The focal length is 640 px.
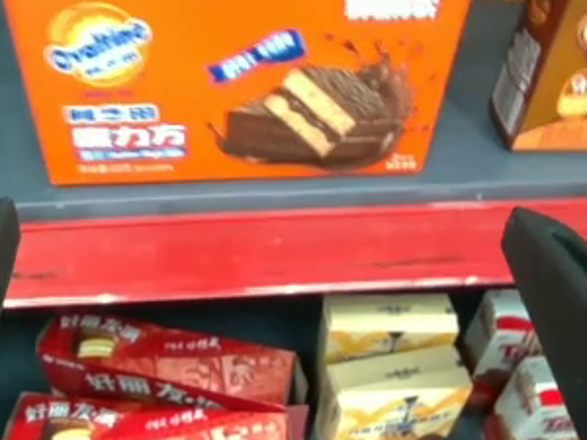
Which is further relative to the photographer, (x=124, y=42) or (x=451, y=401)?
(x=451, y=401)

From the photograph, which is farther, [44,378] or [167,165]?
[44,378]

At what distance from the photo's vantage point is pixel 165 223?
27.8 cm

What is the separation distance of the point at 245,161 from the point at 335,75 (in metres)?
0.054

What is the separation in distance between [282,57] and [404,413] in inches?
16.19

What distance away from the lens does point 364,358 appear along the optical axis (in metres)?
0.574

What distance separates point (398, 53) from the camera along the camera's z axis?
0.845 ft

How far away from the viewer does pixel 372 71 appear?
26.2cm

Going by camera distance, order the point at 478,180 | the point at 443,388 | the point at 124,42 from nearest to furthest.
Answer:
the point at 124,42 < the point at 478,180 < the point at 443,388

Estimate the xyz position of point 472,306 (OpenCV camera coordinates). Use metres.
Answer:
(0.186, 0.091, 0.692)

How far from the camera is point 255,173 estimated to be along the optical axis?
289 mm

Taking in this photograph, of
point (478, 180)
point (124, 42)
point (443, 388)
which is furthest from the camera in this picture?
point (443, 388)

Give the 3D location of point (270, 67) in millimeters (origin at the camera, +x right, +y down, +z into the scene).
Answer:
(-9, -60, 254)

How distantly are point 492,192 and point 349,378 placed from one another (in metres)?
0.293

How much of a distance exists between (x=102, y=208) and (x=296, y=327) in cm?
44.0

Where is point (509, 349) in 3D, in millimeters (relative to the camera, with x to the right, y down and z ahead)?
(203, 123, 627)

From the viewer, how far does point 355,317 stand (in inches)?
23.08

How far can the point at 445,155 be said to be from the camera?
0.316 meters

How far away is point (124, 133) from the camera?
0.871 feet

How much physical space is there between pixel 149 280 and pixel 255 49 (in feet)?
0.376

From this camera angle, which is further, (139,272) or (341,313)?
(341,313)

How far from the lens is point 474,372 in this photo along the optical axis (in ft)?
2.136

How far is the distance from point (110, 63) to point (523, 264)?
18.1 centimetres
